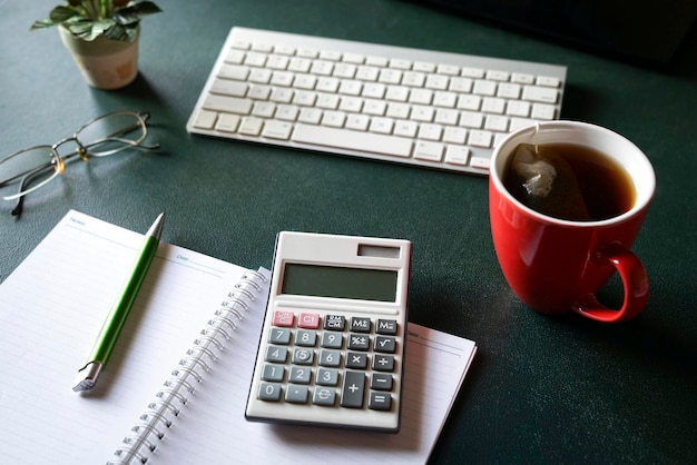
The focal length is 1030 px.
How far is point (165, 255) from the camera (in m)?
0.684
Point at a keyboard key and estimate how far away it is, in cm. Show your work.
Location: (353, 140)
Edges: (293, 132), (411, 148)
Span in the image = sqrt((411 - 293)^2 + (148 - 132)^2) = 119 px
Actual span ≈ 8.6 cm
Depth = focal length * actual span / span in the image = 1030 * 8.6 / 119 = 74.4 cm
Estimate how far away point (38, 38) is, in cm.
87.3
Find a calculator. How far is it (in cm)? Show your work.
Location: (334, 334)
Edges: (316, 425), (352, 236)
Span in the image = sqrt((352 - 316)^2 + (425 - 236)^2) = 192 px
Actual span ≈ 11.4 cm
Depth = focal length * actual span / span in the image = 1030 * 11.4 / 192 = 61.2 cm
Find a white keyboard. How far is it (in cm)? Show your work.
Location: (371, 100)
Edges: (204, 90), (558, 110)
Span in the image = sqrt((558 - 204)^2 + (110 - 90)^2) = 355 px
Actual span ≈ 26.6 cm
Depth = focal length * actual span / span in the image = 1030 * 26.6 / 355 = 77.2 cm
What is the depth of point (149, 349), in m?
0.633
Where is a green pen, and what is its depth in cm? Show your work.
Location: (119, 309)
Edges: (81, 389), (164, 214)
Span in the image = sqrt((164 - 81)^2 + (389 - 214)^2) = 194 px
Actual span ≈ 12.0 cm
Depth = focal length * actual span / span in the image = 1030 * 12.0 / 194 = 63.7 cm
